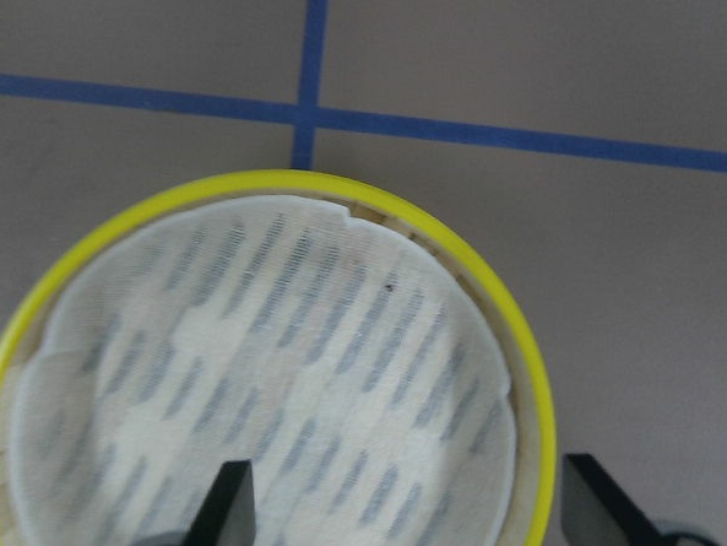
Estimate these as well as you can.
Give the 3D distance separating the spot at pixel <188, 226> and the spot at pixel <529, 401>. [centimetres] As the crow flies, the spot at pixel <188, 226> to the spot at pixel <529, 401> is 16.2 centimetres.
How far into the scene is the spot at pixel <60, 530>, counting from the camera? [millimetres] The distance between the lens and the spot at pixel <60, 530> is 242 millimetres.
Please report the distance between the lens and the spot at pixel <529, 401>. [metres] The estimated depth of the spot at pixel <529, 401> from the camera is 0.239 metres.
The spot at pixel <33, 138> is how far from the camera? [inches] The spot at pixel <33, 138> appears at a camera distance of 10.6 inches.
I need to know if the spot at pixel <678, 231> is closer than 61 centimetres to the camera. yes
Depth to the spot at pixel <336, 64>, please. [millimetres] From the lens, the spot at pixel <336, 64> is about 270 millimetres away.
